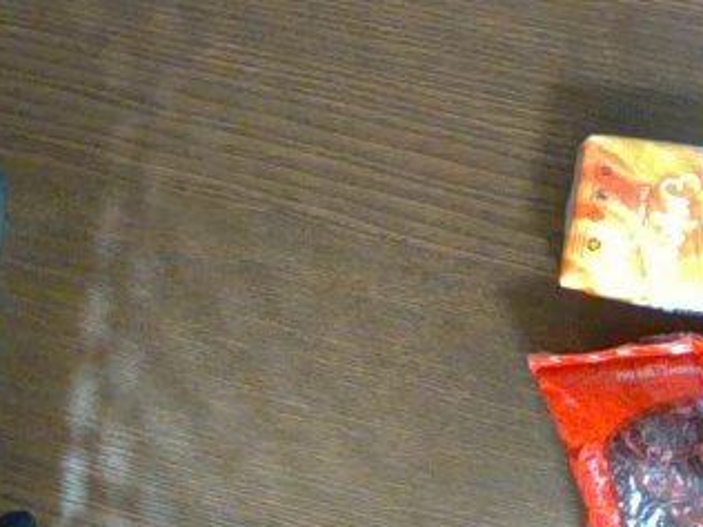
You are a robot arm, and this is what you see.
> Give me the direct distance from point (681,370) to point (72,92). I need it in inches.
10.3
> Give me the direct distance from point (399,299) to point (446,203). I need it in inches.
1.6
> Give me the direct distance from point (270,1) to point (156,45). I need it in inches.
2.0
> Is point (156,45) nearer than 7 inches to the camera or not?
no
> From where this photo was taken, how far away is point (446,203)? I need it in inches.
11.0
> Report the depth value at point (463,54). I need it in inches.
10.8
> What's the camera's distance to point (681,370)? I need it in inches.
9.2
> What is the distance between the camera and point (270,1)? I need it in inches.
11.4
